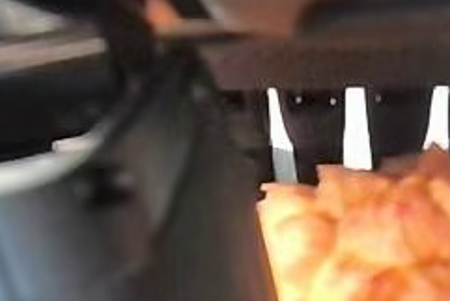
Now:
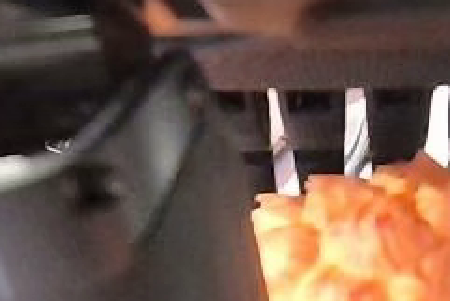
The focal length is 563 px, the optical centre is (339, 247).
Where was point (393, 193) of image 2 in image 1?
moved
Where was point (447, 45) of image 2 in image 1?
on the gripper
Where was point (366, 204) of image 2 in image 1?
moved
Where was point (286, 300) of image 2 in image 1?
moved
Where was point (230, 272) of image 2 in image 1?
moved
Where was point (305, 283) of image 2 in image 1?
moved
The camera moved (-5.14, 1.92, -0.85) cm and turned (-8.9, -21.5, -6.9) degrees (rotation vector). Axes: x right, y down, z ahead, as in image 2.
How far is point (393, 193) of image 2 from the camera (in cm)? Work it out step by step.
Match in image 1: it moved, so can't triangulate
Estimated depth: about 9.3 cm
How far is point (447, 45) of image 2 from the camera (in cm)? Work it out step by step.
Match in image 1: it moves with the camera, so can't triangulate
Estimated depth: about 6.5 cm
